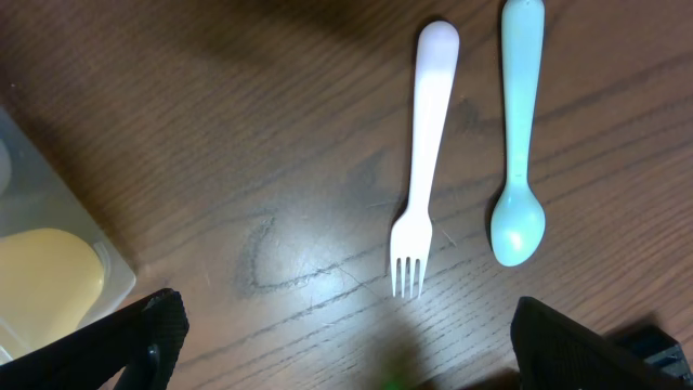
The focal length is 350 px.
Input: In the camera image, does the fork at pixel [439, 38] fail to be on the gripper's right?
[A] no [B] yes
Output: [A] no
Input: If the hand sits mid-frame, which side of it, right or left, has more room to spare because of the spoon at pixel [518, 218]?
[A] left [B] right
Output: [A] left
